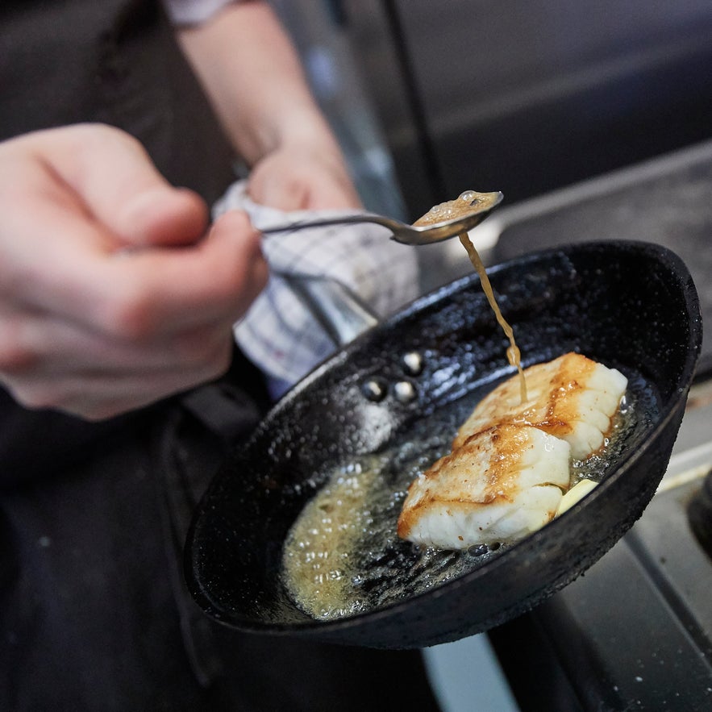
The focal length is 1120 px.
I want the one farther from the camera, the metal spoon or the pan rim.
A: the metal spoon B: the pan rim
A
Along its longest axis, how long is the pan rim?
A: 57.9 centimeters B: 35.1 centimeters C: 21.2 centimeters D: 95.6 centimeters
C
